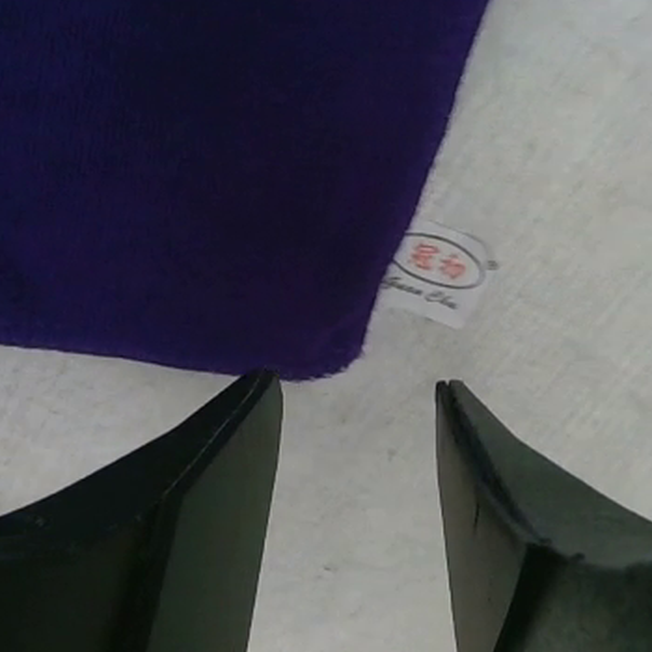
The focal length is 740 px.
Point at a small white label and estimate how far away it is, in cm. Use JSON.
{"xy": [440, 271], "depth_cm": 17.7}
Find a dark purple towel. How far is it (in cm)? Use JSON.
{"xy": [120, 103], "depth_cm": 13.9}
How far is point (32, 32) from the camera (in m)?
0.131
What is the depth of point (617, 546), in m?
0.068
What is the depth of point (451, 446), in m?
0.117
